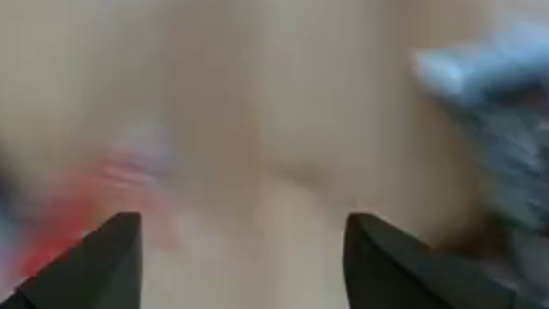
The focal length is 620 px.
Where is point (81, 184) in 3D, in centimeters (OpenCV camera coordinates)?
(-5.0, 0.8, 15.6)

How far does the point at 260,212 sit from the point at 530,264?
0.221 feet

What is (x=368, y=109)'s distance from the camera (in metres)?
0.161

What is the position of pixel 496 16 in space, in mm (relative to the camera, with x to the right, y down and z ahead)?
(54, -34, 161)

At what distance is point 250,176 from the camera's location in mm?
161

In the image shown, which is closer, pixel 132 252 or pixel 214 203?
pixel 132 252

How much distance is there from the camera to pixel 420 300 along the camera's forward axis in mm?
83

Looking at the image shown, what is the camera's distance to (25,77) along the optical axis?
0.150 metres

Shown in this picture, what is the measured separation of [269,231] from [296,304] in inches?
0.84

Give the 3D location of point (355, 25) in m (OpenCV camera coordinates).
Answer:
(0.020, -0.032, 0.157)

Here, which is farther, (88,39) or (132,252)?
(88,39)

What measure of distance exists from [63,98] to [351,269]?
0.087 metres

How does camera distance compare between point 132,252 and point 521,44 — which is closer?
point 132,252

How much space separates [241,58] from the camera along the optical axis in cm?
15.6

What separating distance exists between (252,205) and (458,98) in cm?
5.8

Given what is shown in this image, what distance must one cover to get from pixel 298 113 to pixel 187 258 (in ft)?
0.156

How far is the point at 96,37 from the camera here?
151 mm

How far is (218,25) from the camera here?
0.505ft

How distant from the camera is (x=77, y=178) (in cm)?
15.6

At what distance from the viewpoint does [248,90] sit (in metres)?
0.157
